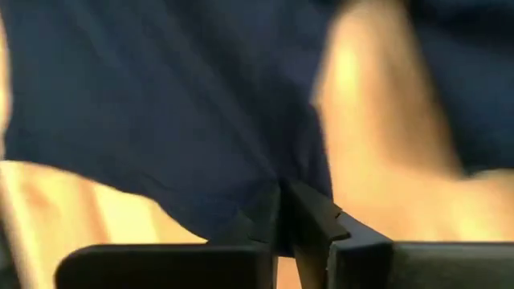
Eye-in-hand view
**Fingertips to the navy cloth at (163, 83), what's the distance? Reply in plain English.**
The gap is 0.079 m.

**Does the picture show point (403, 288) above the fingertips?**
No.

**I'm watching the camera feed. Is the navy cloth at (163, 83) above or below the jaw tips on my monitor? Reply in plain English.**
The navy cloth at (163, 83) appears above the jaw tips in the image.

